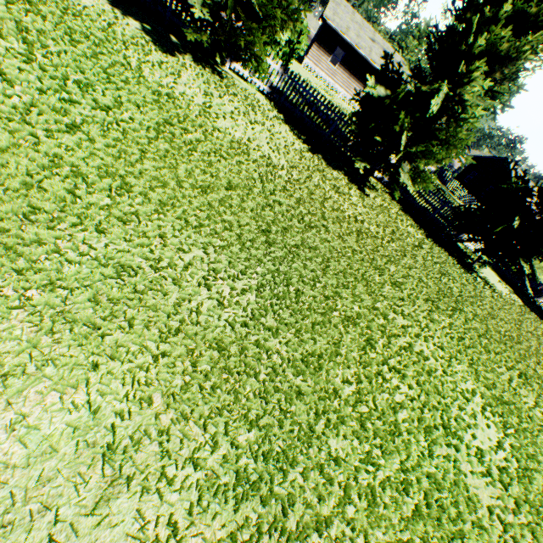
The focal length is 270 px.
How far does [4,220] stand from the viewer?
8.49 ft

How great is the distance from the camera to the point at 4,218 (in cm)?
257

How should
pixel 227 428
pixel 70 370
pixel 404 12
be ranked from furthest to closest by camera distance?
pixel 404 12, pixel 227 428, pixel 70 370

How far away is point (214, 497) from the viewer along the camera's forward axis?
212 centimetres

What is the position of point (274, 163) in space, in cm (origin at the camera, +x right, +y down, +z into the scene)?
(8, -288, 723)

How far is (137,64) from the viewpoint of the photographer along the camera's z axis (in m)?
6.33

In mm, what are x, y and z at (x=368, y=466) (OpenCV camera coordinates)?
(1137, 2279, 3178)

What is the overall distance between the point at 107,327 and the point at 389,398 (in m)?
3.94

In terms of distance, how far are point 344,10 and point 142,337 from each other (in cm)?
3783

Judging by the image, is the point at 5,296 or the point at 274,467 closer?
the point at 5,296

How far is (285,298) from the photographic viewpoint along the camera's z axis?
4.11 metres

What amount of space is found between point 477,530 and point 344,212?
6.72 m

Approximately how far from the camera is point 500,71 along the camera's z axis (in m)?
8.02

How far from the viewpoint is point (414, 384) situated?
15.4 feet

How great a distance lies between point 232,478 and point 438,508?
8.95 ft

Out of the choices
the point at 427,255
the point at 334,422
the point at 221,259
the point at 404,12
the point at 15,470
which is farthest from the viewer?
the point at 404,12

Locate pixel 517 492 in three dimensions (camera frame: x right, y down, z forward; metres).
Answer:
(3.98, 3.56, 4.38)

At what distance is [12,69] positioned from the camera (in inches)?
149

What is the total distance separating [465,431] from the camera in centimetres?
457

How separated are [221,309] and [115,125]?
3.65 m

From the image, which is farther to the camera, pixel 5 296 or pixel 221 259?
pixel 221 259

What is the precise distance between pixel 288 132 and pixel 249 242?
292 inches

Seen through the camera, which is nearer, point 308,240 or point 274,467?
point 274,467
